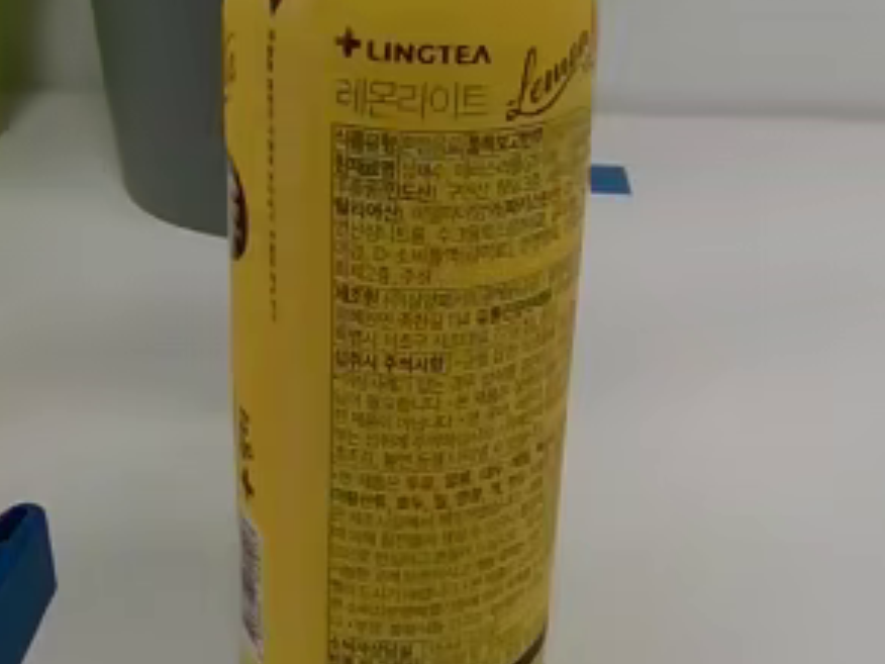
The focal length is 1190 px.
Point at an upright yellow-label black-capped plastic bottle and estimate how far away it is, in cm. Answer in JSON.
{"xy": [401, 241], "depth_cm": 18.4}
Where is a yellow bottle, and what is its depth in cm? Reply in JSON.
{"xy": [407, 335], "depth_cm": 19.0}
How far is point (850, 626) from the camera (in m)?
0.29
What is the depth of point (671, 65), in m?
0.65
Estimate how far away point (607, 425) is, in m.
0.36
